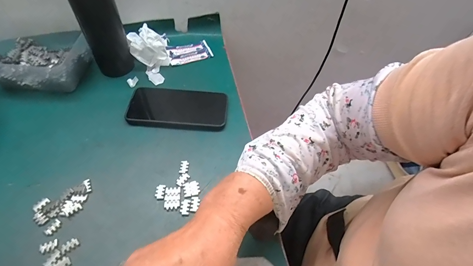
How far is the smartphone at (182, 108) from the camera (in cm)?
44.2
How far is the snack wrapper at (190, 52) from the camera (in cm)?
54.1
